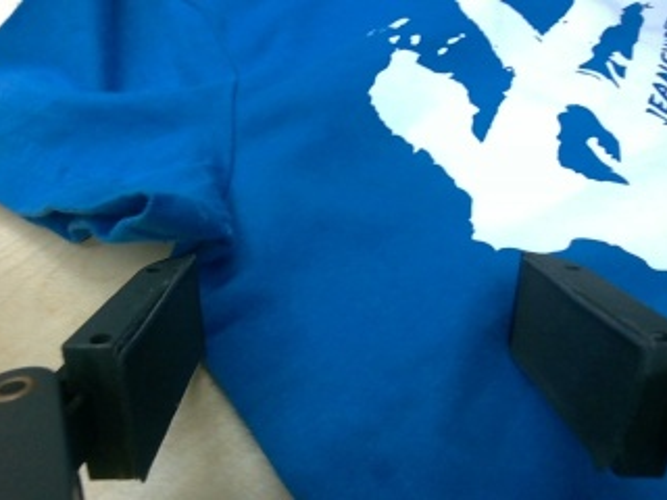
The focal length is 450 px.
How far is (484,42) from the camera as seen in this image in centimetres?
14.9

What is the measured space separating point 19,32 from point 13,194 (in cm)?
5.9

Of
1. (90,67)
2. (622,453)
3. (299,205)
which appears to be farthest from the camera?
(90,67)

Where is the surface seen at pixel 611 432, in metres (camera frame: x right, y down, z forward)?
(0.040, 0.026, 0.066)

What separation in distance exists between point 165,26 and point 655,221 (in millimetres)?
150

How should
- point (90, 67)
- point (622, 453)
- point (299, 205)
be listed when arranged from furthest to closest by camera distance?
point (90, 67)
point (299, 205)
point (622, 453)

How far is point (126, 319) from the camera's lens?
6.6 cm

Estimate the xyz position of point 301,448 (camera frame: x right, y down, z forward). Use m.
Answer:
(-0.006, 0.036, 0.081)

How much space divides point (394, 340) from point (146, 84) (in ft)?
0.346

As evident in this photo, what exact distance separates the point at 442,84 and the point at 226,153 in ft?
0.224

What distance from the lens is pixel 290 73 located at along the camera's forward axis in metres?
0.137

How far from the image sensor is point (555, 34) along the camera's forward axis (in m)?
0.157

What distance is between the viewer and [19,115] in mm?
119

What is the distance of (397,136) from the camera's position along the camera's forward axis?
0.405ft

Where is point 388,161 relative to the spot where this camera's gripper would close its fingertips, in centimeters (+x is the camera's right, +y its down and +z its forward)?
(0.8, -3.1, 0.4)

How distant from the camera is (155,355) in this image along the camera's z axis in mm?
70

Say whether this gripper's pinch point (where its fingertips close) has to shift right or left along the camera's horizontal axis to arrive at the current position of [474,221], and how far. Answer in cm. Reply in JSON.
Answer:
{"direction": "right", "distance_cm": 2.6}

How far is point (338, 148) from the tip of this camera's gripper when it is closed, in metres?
0.035

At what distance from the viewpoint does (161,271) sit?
8.4 cm

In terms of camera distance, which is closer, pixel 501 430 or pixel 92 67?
pixel 501 430

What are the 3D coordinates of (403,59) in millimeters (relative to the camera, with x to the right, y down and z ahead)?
(22, -59, 141)

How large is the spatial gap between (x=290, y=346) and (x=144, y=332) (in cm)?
3.2

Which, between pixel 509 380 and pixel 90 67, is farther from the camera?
pixel 90 67

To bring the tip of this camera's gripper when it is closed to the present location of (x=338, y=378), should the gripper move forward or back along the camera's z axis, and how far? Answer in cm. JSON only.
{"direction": "back", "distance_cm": 2.6}

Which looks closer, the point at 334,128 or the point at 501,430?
the point at 501,430

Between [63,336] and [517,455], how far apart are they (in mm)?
102

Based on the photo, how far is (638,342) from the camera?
6.2cm
